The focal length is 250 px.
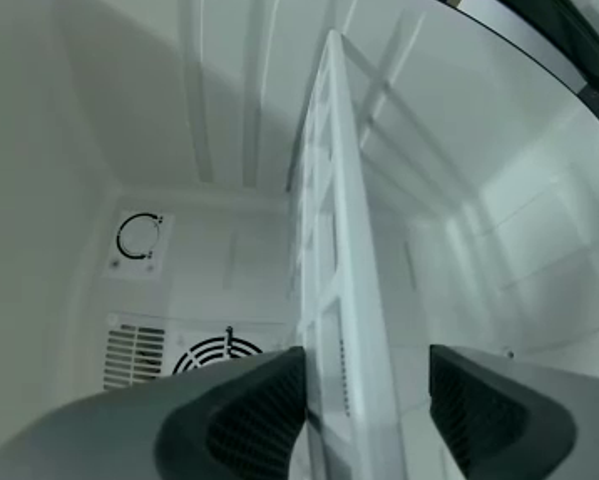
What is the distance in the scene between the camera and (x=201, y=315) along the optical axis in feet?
0.65

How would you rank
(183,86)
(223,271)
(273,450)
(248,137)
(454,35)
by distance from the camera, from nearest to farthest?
(273,450) < (454,35) < (183,86) < (248,137) < (223,271)

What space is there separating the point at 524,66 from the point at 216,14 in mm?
193

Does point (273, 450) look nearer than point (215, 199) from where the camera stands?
Yes

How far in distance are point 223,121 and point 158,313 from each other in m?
0.15

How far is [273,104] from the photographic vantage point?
157mm

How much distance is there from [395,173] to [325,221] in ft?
0.45

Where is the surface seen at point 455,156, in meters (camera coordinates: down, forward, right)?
(-0.070, 0.174, 0.126)

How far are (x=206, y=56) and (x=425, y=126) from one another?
153mm

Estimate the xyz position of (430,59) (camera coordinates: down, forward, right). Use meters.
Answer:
(-0.110, 0.115, 0.073)

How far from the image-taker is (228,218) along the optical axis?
240mm

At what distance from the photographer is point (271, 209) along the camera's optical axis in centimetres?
24.5

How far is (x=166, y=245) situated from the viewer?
0.727ft

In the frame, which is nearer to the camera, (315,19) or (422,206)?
(315,19)

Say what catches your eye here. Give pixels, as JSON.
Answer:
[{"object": "white shelf", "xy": [333, 214]}]

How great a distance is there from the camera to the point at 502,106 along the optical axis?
0.420 ft

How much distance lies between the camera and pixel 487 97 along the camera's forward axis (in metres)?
0.13

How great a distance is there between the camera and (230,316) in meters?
0.20
